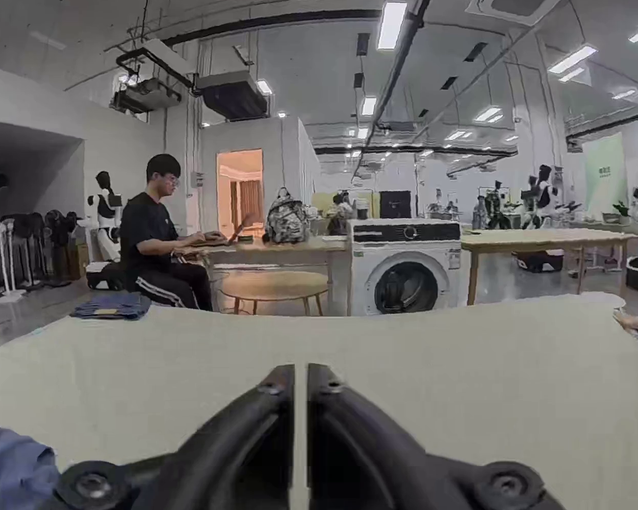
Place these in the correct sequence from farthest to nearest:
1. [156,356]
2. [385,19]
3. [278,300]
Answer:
1. [385,19]
2. [278,300]
3. [156,356]

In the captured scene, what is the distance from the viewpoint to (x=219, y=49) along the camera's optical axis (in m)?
5.63

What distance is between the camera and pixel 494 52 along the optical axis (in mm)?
5508

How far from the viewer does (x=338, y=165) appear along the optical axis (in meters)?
8.42

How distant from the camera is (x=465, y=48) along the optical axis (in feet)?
18.68

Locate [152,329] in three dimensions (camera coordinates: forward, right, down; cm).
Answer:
(77.9, -50.7, 23.7)

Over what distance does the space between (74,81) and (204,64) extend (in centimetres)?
309.0

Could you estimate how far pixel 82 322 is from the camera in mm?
726

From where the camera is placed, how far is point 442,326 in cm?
84.0

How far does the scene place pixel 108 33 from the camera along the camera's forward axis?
3.77 m

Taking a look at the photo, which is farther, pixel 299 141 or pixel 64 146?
pixel 299 141

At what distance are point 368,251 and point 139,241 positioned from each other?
1.25 metres

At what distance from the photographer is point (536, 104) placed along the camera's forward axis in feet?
15.81

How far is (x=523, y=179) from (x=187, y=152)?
7590 mm

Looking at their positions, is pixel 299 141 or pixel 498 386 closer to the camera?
pixel 498 386

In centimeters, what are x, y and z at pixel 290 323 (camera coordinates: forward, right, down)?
(92.5, -8.9, 22.3)

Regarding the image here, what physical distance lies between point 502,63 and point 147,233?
26.771 feet

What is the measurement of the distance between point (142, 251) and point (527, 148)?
730.0 centimetres

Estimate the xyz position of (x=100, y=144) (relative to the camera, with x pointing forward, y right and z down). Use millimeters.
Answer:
(3929, -3858, -1940)

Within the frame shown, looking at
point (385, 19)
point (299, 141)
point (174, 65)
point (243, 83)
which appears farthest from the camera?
point (299, 141)

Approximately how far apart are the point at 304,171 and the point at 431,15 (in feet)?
15.66

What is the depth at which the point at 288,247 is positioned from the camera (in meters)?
1.58

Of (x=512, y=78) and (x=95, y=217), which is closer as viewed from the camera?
(x=95, y=217)
